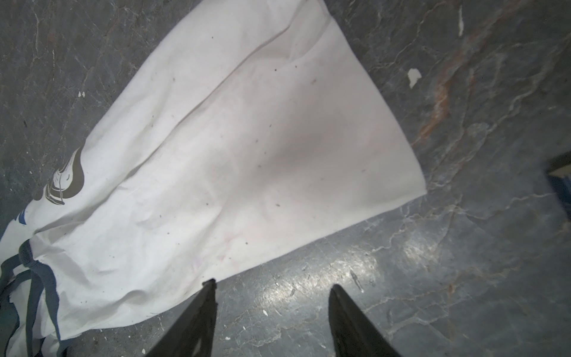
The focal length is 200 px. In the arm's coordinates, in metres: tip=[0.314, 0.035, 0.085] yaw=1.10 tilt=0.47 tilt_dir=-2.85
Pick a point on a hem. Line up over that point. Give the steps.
Hem: pixel (308, 235)
Spot straight below the gripper: (309, 233)
Gap right in the image ≈ 0.000 m
Gap up in the image ≈ -0.002 m
Image right, in the arm's axes = (cos(yaw), sin(yaw)) = (cos(1.10), sin(1.10)) = (0.454, 0.891)
Image up, in the arm's axes = (-sin(yaw), cos(yaw)) = (-0.891, 0.454)
Move = gap right × image right + gap up × image up = 0.000 × (0.454, 0.891) + (-0.002) × (-0.891, 0.454) = (0.002, -0.001) m
Goal = tip + move = (0.314, 0.035) + (0.002, -0.001) = (0.316, 0.034) m
Distance to move = √(0.002² + (-0.001)²) = 0.002 m
Already lined up (within 0.02 m)? 0.002 < 0.02, so yes
